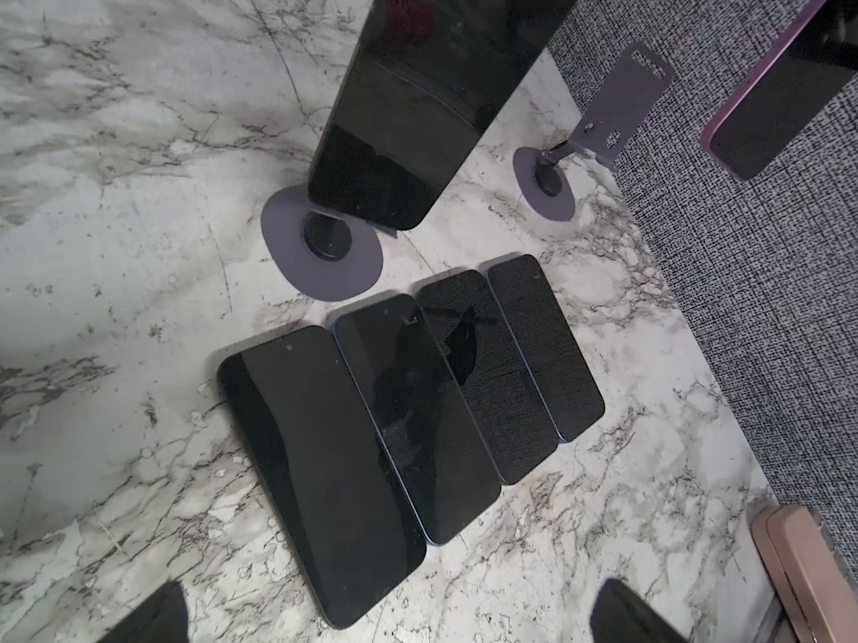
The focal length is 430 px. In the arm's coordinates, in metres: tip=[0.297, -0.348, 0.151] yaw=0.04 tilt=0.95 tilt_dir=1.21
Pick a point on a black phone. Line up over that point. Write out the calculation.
Black phone: at (470, 331)
Spot straight below the gripper: (245, 575)
Gap right in the picture ≈ 0.143 m
Gap up in the picture ≈ 0.150 m
Picture right, in the arm's axes = (cos(yaw), sin(yaw)) = (cos(0.04), sin(0.04)) = (0.999, 0.040)
Picture up, in the arm's axes = (-sin(yaw), cos(yaw)) = (-0.040, 0.999)
Move = gap right · picture right + gap up · picture up = 0.143 · (0.999, 0.040) + 0.150 · (-0.040, 0.999) = (0.137, 0.156) m
Goal = tip + move = (0.297, -0.348) + (0.137, 0.156) = (0.434, -0.192) m
Distance to move = √(0.137² + 0.156²) = 0.208 m
Lined up to begin with (within 0.02 m)? 0.208 ≥ 0.02, so no
